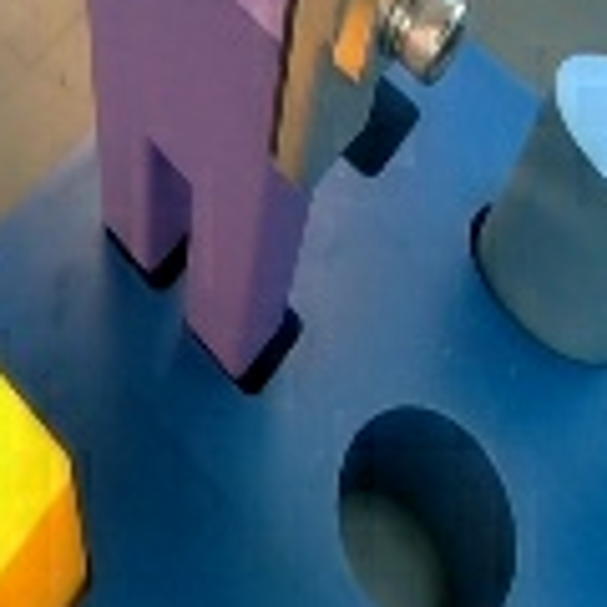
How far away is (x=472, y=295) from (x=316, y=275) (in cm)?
4.3

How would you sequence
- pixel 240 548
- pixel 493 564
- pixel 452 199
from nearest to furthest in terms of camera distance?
1. pixel 240 548
2. pixel 493 564
3. pixel 452 199

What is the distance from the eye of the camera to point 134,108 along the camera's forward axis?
6.64 inches

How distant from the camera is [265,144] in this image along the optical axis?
13.9cm

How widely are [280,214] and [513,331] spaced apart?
9.1 centimetres

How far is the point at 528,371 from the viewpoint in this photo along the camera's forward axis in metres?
0.225

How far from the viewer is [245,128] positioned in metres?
0.142

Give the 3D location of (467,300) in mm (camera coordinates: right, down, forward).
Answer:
(44, -1, 229)

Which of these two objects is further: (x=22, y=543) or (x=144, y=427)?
(x=144, y=427)

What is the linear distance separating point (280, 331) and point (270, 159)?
91mm

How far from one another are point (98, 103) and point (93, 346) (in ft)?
0.166

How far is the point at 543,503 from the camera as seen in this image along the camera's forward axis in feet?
0.695

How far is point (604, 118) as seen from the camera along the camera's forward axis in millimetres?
194

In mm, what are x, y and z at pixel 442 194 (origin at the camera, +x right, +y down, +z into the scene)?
(40, -24, 241)

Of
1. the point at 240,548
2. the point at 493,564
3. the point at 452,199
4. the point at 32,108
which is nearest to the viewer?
the point at 240,548

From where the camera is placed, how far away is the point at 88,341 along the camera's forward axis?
20.5 centimetres

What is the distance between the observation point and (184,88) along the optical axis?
14.9 cm

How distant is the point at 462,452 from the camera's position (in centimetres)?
22.0

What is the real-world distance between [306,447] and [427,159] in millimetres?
80

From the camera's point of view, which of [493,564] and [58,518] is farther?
[493,564]

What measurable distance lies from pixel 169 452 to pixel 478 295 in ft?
0.301

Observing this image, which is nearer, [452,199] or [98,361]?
[98,361]

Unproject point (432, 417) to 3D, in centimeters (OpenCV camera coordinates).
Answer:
(3.2, 2.1, 21.7)
